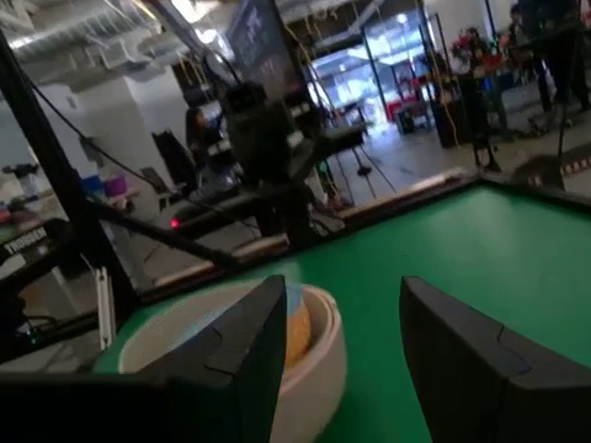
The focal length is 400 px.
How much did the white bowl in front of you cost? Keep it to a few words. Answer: Can't tell from the photo.
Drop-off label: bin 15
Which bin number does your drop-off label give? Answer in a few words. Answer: Bin 15.
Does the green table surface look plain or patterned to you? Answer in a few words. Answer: Plain, no pattern.
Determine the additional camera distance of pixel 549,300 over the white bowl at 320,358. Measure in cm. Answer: approximately 10.1 cm
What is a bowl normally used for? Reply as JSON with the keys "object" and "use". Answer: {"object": "bowl", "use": "holding food or small items"}
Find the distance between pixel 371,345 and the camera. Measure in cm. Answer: approximately 41.3 cm
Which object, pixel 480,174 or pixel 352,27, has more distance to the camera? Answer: pixel 352,27
